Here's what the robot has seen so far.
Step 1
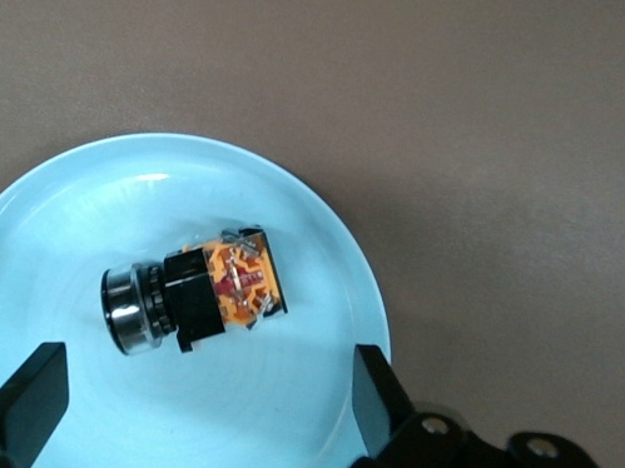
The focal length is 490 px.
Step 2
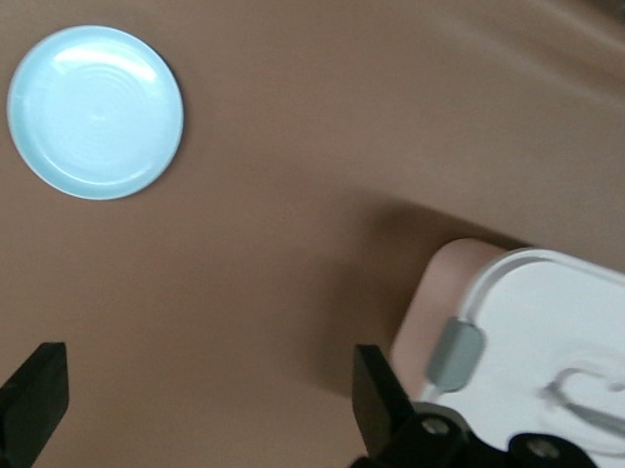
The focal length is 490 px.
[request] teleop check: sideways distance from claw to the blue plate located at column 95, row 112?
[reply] 5.9 inches to the left
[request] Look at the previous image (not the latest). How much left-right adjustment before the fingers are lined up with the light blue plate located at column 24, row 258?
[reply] 3.1 inches to the left
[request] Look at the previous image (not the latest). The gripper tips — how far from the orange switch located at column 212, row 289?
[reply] 1.1 inches
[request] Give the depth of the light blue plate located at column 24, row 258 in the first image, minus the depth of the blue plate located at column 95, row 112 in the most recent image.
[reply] -13.0 inches
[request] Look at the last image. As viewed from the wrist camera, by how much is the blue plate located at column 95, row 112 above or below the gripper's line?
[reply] 4.4 inches up
